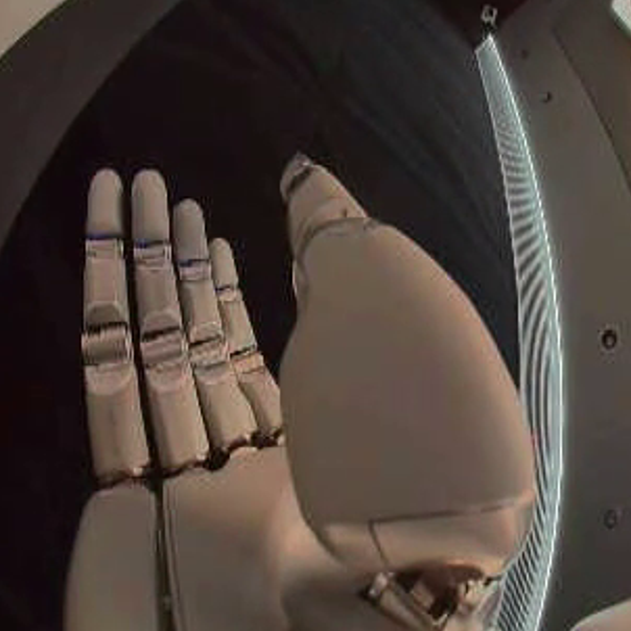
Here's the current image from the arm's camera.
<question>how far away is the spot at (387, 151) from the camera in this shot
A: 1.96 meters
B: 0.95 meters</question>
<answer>B: 0.95 meters</answer>
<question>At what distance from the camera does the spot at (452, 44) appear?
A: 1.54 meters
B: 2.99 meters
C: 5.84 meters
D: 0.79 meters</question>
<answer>A: 1.54 meters</answer>
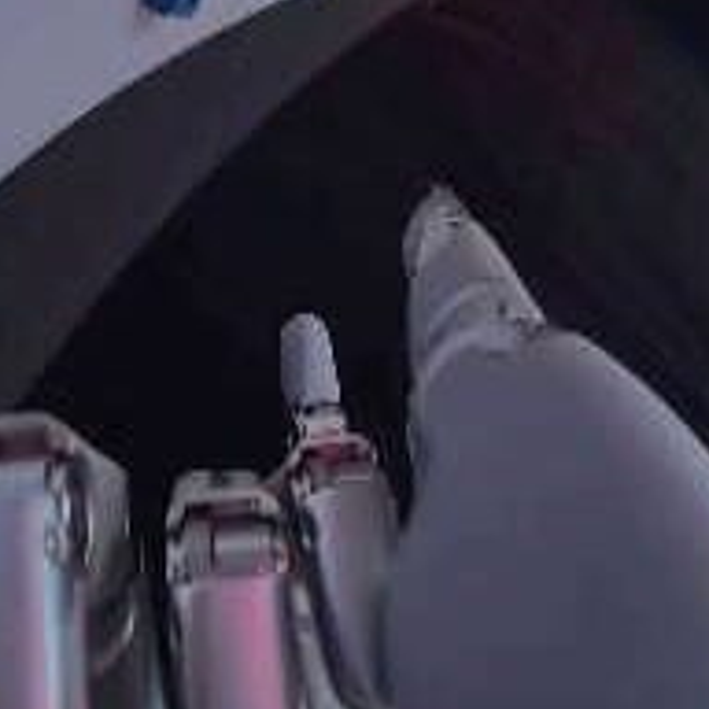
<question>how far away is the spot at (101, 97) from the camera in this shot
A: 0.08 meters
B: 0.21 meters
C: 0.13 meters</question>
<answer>B: 0.21 meters</answer>
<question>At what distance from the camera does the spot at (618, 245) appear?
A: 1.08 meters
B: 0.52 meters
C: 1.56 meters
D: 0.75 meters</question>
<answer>A: 1.08 meters</answer>
